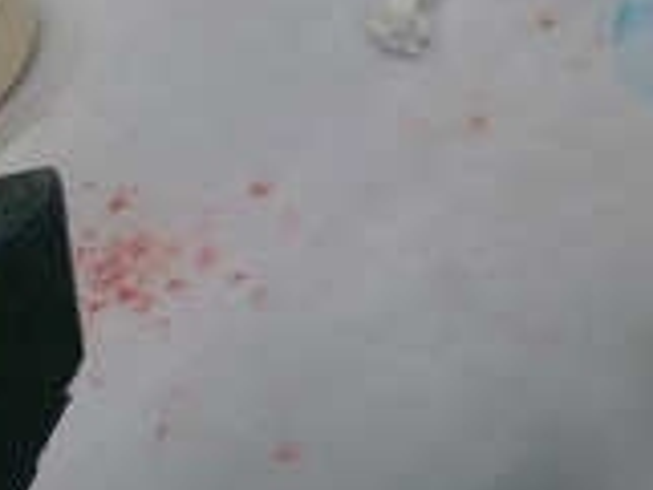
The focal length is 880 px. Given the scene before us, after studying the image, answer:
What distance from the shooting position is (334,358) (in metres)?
0.153

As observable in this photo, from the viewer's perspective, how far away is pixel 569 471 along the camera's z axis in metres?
0.131

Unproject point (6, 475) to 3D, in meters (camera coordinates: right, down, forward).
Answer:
(-0.032, 0.023, 0.088)

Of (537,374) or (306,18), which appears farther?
(306,18)

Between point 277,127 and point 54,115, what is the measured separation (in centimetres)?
6.0

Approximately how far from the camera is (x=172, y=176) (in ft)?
0.625

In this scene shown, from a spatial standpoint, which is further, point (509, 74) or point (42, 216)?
point (509, 74)

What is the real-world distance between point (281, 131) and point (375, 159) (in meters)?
0.024

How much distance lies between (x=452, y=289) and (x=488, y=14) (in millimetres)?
69

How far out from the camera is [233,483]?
145mm

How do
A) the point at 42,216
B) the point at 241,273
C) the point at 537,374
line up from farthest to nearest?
the point at 241,273, the point at 537,374, the point at 42,216

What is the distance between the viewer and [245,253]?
17.3 centimetres

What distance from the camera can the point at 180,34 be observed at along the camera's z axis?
21.7cm

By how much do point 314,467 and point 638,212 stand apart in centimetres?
7.1

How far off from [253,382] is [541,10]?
0.099 metres

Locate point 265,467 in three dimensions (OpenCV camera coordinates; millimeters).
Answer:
(-10, 37, 146)

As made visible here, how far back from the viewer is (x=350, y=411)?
14.7cm

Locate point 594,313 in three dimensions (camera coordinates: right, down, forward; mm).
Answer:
(44, 11, 144)

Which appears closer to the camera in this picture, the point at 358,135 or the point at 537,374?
the point at 537,374

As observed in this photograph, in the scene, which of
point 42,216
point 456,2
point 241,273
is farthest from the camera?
point 456,2

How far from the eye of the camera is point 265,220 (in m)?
0.176

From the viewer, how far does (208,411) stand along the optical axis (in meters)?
0.155

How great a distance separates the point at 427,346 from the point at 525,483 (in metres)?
0.029
